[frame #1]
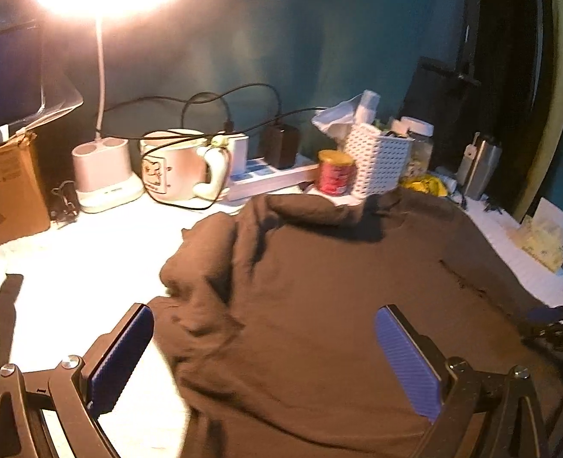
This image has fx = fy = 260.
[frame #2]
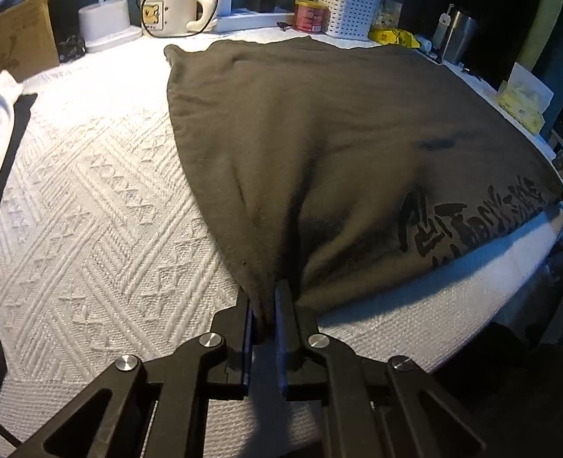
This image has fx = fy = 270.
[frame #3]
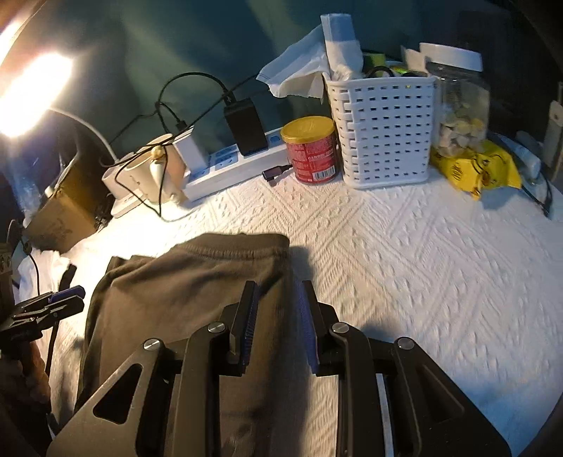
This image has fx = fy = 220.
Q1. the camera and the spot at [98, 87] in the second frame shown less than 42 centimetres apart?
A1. Yes.

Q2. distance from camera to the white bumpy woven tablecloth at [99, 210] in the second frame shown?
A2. About 13.6 centimetres.

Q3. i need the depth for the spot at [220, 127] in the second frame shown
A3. About 18.2 centimetres.

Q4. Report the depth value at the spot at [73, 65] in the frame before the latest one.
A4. About 23.8 centimetres.

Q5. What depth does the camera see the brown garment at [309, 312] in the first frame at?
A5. About 22.6 centimetres.

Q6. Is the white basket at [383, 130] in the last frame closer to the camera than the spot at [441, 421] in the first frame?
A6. No.

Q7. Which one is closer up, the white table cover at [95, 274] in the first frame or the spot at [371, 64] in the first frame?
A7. The white table cover at [95, 274] in the first frame.

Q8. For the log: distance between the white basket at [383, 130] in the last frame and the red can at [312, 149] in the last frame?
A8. About 7.3 centimetres.

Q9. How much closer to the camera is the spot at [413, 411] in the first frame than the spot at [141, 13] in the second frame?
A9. 13.3 centimetres.

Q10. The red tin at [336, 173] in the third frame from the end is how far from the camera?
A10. About 40.0 centimetres.

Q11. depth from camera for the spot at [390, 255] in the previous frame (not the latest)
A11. About 14.5 centimetres.

